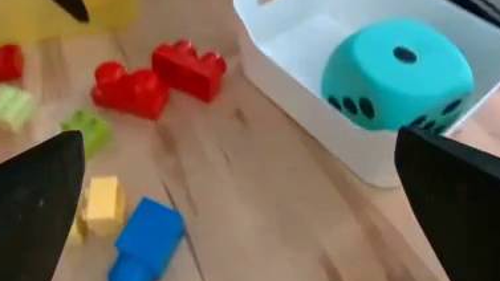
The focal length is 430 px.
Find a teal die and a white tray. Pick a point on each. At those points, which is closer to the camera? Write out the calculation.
Teal die: pixel (398, 76), depth ≈ 29.4 cm
White tray: pixel (345, 151), depth ≈ 33.4 cm
Depths: 29.4 < 33.4
Answer: teal die
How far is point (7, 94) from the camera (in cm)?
37.9
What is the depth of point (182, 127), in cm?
37.6
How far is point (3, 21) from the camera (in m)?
0.419
